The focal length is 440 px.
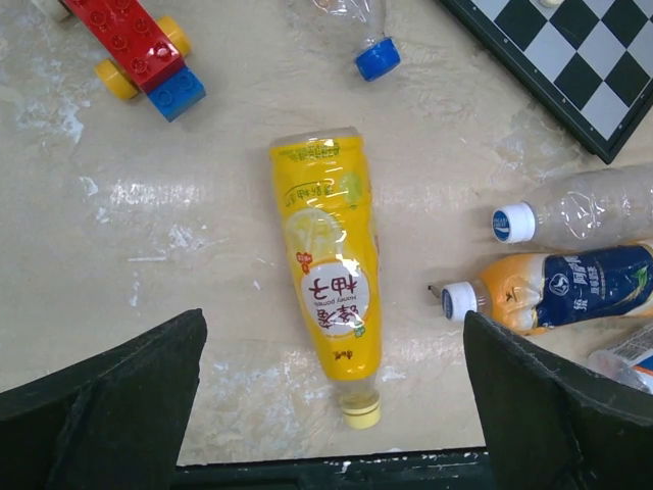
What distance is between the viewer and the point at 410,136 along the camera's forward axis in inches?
14.01

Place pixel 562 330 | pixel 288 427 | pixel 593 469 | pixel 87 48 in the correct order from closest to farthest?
pixel 593 469, pixel 87 48, pixel 288 427, pixel 562 330

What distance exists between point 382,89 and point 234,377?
0.840ft

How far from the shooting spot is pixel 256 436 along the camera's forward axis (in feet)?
1.154

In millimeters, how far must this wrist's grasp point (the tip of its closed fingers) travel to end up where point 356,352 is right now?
166

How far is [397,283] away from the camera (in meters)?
0.361

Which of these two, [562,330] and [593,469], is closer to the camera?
[593,469]

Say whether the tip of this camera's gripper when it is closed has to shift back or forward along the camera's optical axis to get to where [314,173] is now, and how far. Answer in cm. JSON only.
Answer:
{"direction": "forward", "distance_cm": 13.1}

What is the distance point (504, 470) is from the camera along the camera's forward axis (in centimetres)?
10.6

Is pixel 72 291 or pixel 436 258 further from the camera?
pixel 436 258

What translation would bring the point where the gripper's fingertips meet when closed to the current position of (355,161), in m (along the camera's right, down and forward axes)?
(0.016, -0.080, 0.137)

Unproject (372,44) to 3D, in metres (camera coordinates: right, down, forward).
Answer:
(0.033, -0.141, 0.308)

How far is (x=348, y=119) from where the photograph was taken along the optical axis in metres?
0.347

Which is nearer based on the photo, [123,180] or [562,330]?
[123,180]

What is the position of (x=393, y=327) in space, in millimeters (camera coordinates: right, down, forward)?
(56, 69, 363)

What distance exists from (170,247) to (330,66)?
0.604 ft

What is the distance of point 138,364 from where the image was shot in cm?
10.2

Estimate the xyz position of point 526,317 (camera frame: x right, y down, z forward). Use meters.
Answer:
(0.155, 0.056, 0.328)

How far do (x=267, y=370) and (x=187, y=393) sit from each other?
22.5cm

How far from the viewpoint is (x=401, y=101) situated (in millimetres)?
353

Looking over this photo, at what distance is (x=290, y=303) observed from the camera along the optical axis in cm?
34.9

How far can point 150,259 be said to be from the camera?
0.332 m

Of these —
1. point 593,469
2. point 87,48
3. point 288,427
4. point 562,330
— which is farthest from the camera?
point 562,330

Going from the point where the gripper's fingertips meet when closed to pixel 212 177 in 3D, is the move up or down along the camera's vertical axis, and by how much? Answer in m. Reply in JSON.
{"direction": "up", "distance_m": 0.076}

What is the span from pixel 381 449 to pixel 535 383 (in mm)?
316

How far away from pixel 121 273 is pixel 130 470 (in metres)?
0.256

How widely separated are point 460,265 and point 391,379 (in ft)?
0.370
